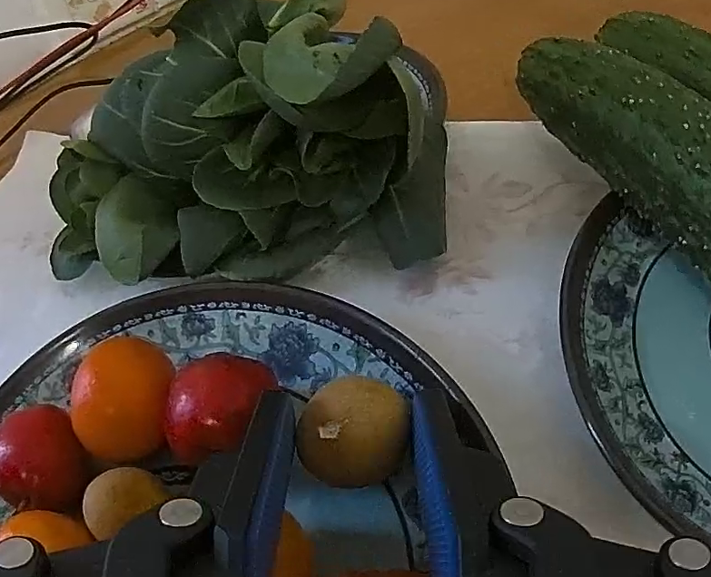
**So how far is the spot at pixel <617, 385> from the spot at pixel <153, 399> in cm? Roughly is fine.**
12 centimetres

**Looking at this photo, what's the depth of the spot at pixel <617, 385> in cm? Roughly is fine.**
13 centimetres

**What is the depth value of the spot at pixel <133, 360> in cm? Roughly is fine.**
14 centimetres

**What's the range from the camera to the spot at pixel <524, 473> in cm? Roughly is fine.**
13 centimetres

